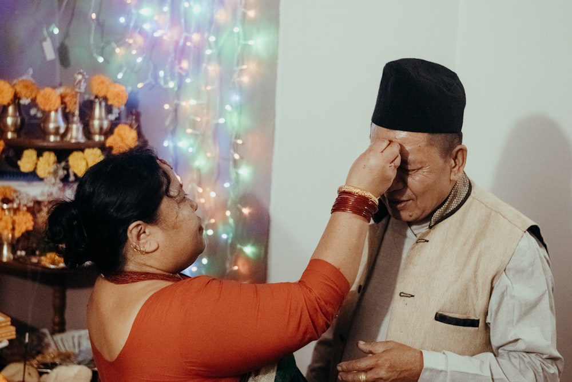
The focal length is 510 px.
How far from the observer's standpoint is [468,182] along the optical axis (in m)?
1.64

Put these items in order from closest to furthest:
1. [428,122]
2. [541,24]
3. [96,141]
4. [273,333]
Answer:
[273,333], [428,122], [541,24], [96,141]

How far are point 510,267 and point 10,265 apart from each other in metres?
2.58

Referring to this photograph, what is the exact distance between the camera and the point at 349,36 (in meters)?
3.05

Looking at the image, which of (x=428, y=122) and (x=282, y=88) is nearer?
(x=428, y=122)

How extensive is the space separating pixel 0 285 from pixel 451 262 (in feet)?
8.24

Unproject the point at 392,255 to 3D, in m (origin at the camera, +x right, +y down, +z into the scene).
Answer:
(0.36, 0.21, 1.72)

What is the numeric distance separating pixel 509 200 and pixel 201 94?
1.87 metres

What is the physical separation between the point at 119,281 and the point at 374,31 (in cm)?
230

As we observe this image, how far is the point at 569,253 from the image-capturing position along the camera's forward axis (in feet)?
7.10

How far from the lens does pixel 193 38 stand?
3172mm

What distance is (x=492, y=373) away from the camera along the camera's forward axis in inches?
53.0

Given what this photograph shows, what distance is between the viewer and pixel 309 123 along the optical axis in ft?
10.3

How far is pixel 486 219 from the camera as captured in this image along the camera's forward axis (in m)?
1.54

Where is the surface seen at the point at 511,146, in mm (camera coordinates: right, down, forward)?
(1090, -213, 2494)

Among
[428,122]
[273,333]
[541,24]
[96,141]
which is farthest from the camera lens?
[96,141]

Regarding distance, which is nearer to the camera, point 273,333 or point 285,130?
point 273,333

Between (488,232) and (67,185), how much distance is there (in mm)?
2417

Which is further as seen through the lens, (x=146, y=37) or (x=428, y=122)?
(x=146, y=37)

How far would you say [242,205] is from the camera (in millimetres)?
3266

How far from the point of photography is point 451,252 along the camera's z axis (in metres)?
1.54

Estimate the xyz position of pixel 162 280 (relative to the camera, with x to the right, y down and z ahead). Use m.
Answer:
(-0.31, 0.22, 1.29)

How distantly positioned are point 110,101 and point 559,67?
2.36 meters
